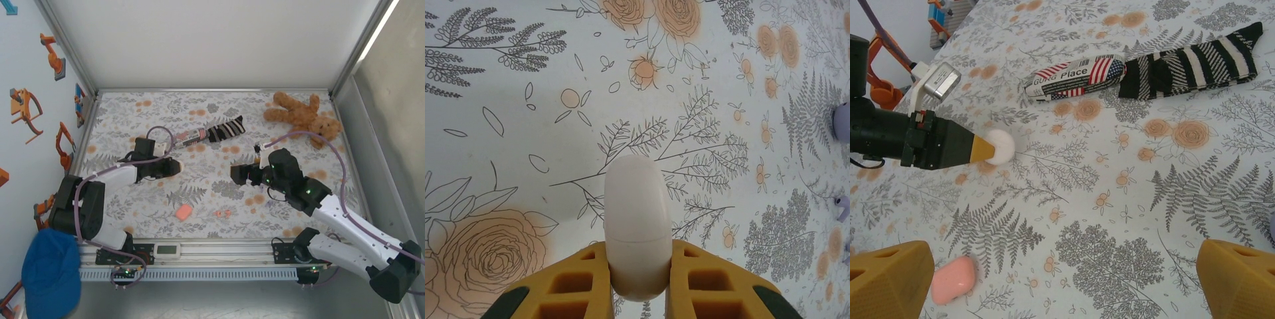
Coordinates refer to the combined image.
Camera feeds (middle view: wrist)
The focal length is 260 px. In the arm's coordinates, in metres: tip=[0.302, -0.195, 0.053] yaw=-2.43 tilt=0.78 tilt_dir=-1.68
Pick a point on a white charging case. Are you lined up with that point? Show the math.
White charging case: at (636, 218)
Going straight down, the gripper lands at: (588, 235)
Error right in the picture ≈ -0.014 m, ignoring height (the point only appears right of the landing spot because of the viewpoint)
Error up in the picture ≈ 0.017 m
Picture right, in the arm's axes = (cos(yaw), sin(yaw)) = (cos(-2.43), sin(-2.43)) = (-0.757, -0.653)
Picture up, in the arm's axes = (-sin(yaw), cos(yaw)) = (0.653, -0.757)
Move = error right × picture right + error up × picture up = -0.014 × (-0.757, -0.653) + 0.017 × (0.653, -0.757) = (0.022, -0.004) m
New position = tip + move = (0.302, -0.195) + (0.022, -0.004) = (0.324, -0.199) m
Distance to move = √(0.022² + (-0.004)²) = 0.022 m
Lined up (within 0.02 m)? 0.022 ≥ 0.02, so no
